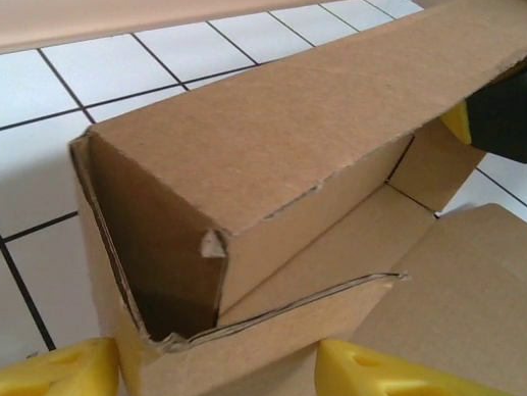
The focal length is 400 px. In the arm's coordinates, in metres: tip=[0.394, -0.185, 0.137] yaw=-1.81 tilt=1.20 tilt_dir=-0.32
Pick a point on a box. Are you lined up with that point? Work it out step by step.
Box: pixel (256, 205)
Going straight down, the gripper lands at: (216, 359)
Offset right in the image ≈ -0.001 m
Offset up in the image ≈ 0.011 m
Image right, in the arm's axes = (cos(yaw), sin(yaw)) = (cos(-1.81), sin(-1.81)) = (-0.237, -0.972)
Image up, in the arm's axes = (-sin(yaw), cos(yaw)) = (0.972, -0.237)
Move = offset right * image right + offset up * image up = -0.001 * (-0.237, -0.972) + 0.011 * (0.972, -0.237) = (0.011, -0.002) m
Target = tip + move = (0.394, -0.185) + (0.011, -0.002) = (0.405, -0.187) m
Length of the move = sqrt(0.011^2 + (-0.002)^2) = 0.011 m
Lined up (within 0.02 m)? 0.011 < 0.02, so yes
